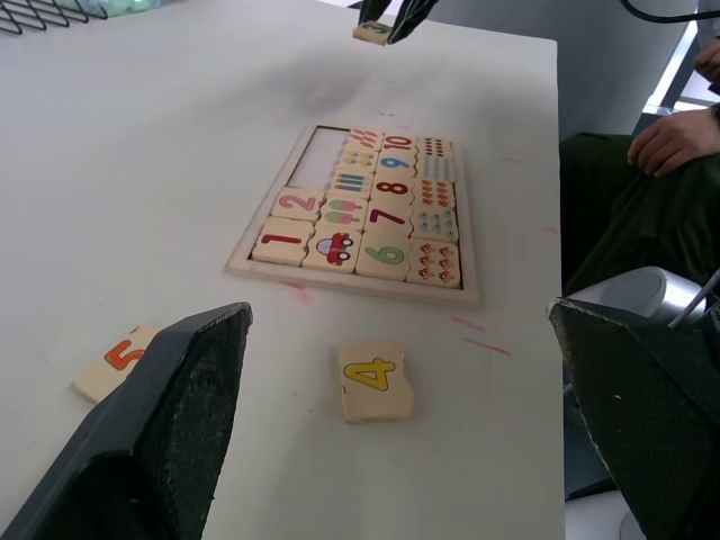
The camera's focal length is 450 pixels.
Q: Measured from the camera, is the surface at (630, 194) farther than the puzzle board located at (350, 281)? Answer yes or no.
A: Yes
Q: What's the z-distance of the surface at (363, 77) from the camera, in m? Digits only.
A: 0.497
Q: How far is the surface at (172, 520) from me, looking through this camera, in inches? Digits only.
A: 2.4
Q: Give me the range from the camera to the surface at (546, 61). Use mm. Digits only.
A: 632
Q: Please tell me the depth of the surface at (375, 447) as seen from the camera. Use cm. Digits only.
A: 16.5
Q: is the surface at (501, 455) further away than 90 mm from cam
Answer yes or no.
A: Yes
